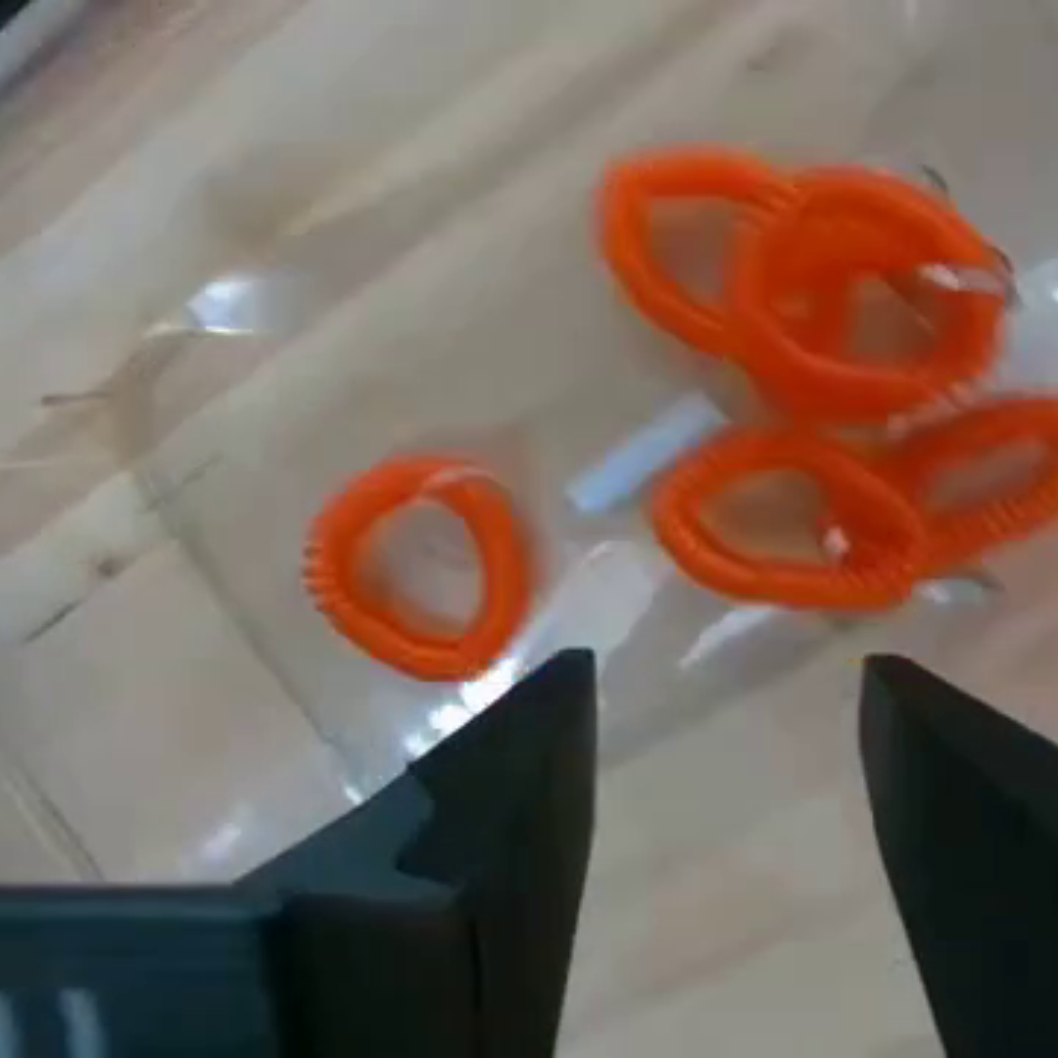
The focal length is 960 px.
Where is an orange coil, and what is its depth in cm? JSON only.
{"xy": [439, 659], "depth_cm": 21.9}
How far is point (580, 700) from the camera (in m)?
0.09
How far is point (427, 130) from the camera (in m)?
0.20
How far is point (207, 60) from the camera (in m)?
0.21
